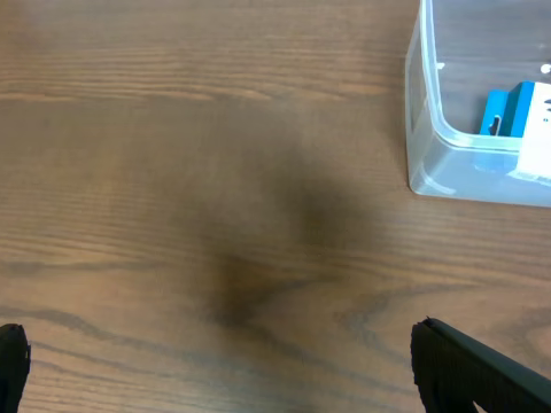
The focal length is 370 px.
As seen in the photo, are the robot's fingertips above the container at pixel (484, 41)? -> No.
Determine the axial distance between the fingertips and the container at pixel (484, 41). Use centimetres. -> 34.7 cm.
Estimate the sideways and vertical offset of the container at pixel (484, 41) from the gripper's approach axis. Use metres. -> 0.262 m right; 0.058 m up.
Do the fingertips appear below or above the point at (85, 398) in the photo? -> Above.
